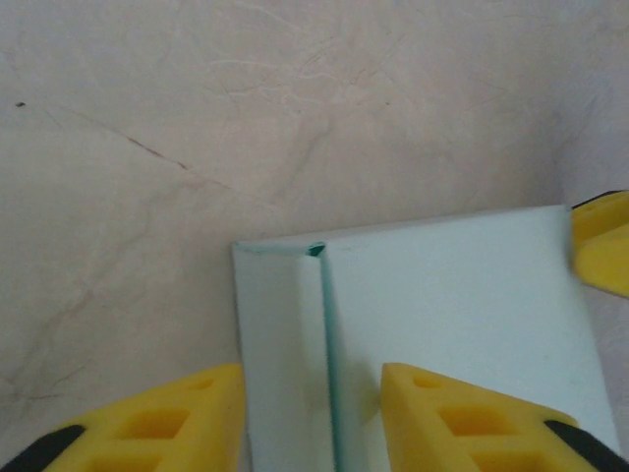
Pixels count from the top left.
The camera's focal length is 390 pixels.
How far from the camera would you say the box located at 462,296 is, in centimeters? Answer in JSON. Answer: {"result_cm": 12.3}
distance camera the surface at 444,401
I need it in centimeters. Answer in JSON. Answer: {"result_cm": 7.0}
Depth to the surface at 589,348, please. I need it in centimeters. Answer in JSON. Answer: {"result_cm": 18.4}
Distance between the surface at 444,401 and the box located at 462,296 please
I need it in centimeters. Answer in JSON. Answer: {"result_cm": 6.0}
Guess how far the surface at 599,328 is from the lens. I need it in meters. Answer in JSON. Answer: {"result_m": 0.330}
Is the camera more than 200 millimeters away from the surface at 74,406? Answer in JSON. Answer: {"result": false}
